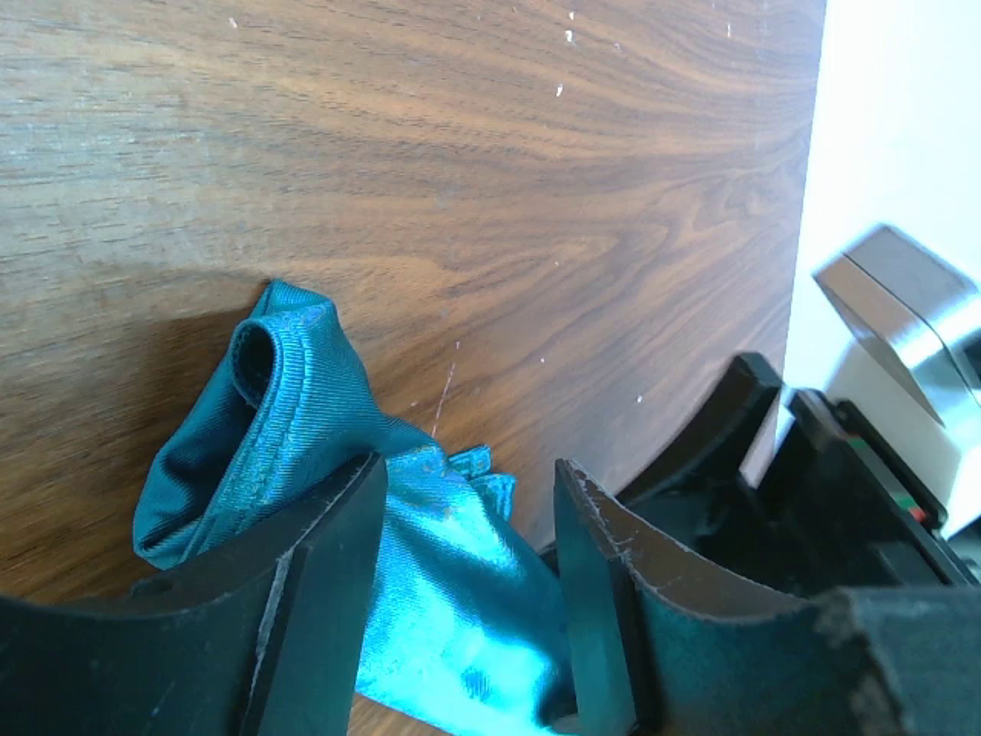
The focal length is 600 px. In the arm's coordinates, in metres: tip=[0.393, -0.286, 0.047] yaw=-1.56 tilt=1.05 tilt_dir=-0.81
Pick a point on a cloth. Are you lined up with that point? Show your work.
Cloth: at (465, 652)
Going straight down, the gripper lands at: (418, 456)
Gap right in the picture ≈ 0.009 m
Gap up in the picture ≈ -0.061 m
Picture right, in the arm's axes = (cos(yaw), sin(yaw)) = (cos(-1.56), sin(-1.56)) = (0.011, -1.000)
Picture up, in the arm's axes = (-sin(yaw), cos(yaw)) = (1.000, 0.011)
Move = gap right × picture right + gap up × picture up = 0.009 × (0.011, -1.000) + (-0.061) × (1.000, 0.011) = (-0.061, -0.010) m
New position = tip + move = (0.393, -0.286) + (-0.061, -0.010) = (0.332, -0.296) m
Distance to move = √((-0.061)² + (-0.010)²) = 0.062 m
Lined up (within 0.02 m)? 0.062 ≥ 0.02, so no
